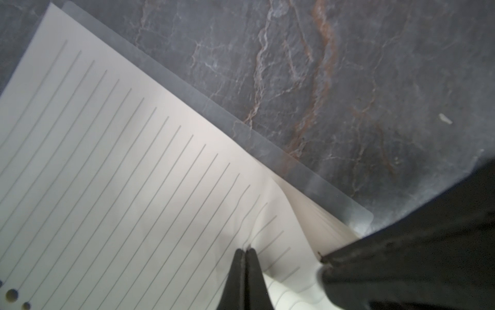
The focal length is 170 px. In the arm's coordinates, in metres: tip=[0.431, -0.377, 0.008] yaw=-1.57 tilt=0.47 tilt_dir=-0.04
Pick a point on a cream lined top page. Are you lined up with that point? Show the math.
Cream lined top page: pixel (134, 197)
Going straight down, the gripper lands at: (245, 250)
Offset right in the image: about -0.062 m
Offset up in the image: about 0.029 m
Image right, in the arm's axes = (cos(yaw), sin(yaw)) = (cos(-1.57), sin(-1.57)) = (0.001, -1.000)
Image up, in the arm's axes = (-sin(yaw), cos(yaw)) = (1.000, 0.001)
Move = offset right * image right + offset up * image up = -0.062 * (0.001, -1.000) + 0.029 * (1.000, 0.001) = (0.029, 0.062) m
New position = tip + move = (0.431, -0.377) + (0.029, 0.062) = (0.460, -0.315) m
Distance to move = sqrt(0.029^2 + 0.062^2) = 0.068 m
Lined up (within 0.02 m)? 0.068 >= 0.02, so no
